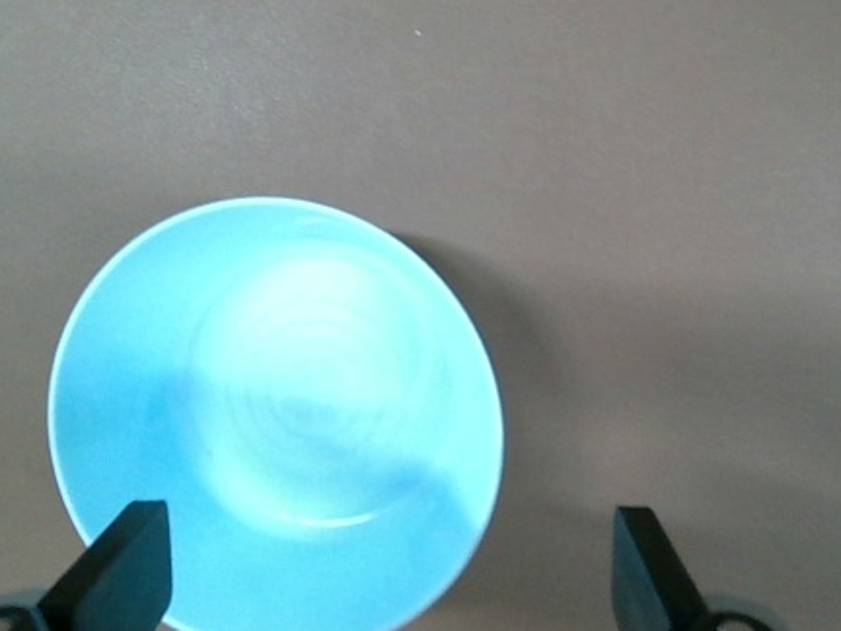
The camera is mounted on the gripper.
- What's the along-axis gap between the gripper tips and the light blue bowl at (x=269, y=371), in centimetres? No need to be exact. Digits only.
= 7
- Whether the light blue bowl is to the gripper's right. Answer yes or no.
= No
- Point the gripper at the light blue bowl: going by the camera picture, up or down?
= up
